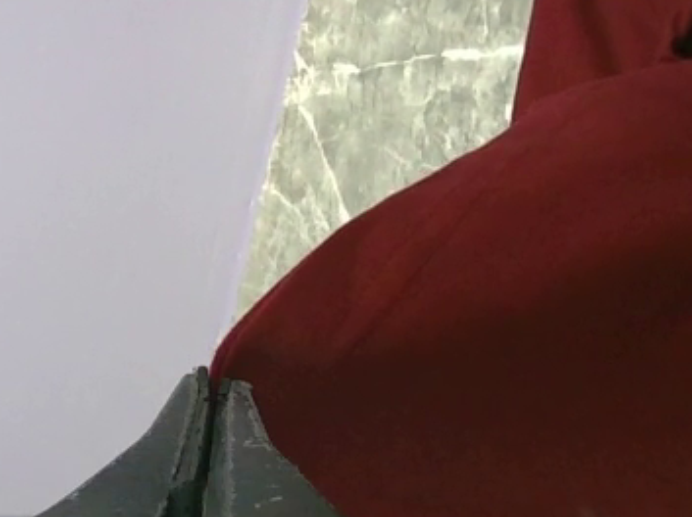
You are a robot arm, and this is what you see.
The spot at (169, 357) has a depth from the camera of 0.642 meters.
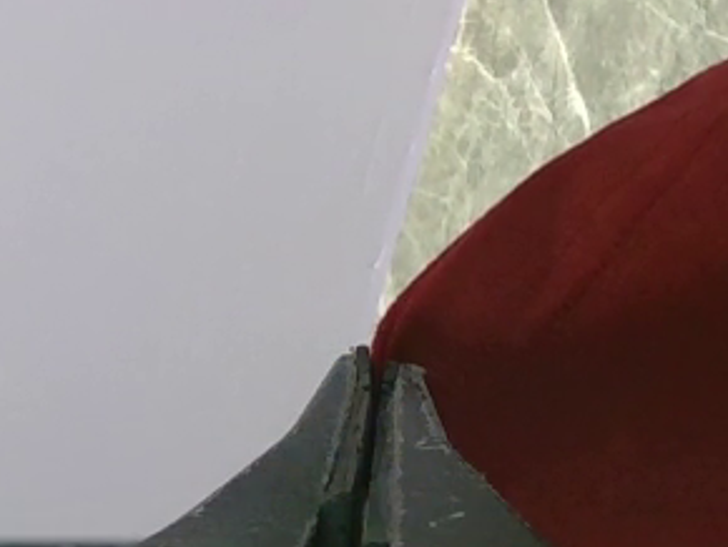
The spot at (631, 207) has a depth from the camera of 0.173 meters.
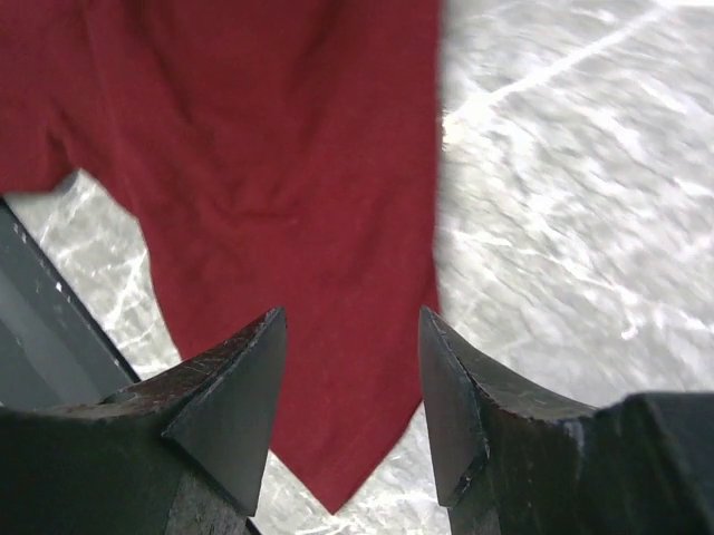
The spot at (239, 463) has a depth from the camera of 0.096 meters.
